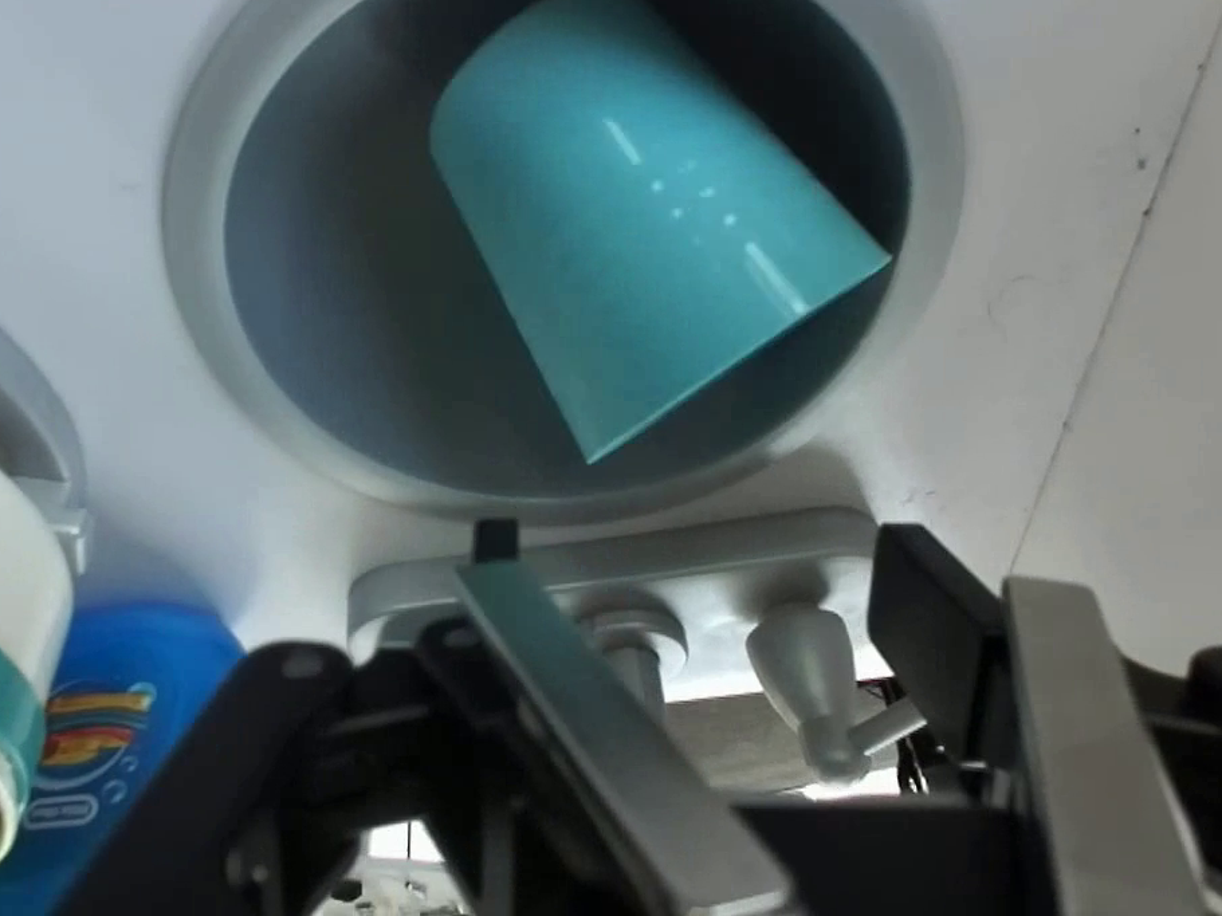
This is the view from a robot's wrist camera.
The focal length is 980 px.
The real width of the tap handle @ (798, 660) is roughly 2.3 cm.
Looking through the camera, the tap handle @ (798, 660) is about 26.8 cm away.
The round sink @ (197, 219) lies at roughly 19.4 cm from the camera.
